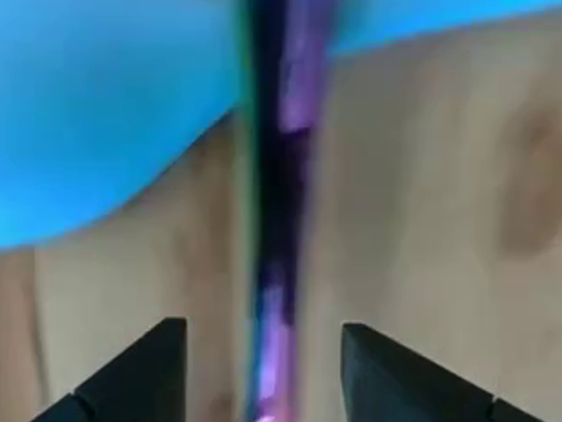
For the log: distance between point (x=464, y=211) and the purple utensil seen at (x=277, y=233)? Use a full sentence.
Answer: Between point (x=464, y=211) and the purple utensil seen at (x=277, y=233), the distance is 4 cm.
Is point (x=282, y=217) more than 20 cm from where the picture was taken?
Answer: no
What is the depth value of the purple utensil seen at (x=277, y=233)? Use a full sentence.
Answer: The picture puts the purple utensil seen at (x=277, y=233) at a depth of 12 cm.
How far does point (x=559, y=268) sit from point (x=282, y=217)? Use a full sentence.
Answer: The estimated distance from point (x=559, y=268) to point (x=282, y=217) is 6 cm.
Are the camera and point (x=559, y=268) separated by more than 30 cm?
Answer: no
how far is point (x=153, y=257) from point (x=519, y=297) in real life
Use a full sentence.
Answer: The distance separating point (x=519, y=297) and point (x=153, y=257) is roughly 8 cm.
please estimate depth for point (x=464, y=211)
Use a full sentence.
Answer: Along the camera's viewing axis, point (x=464, y=211) is 13 cm out.
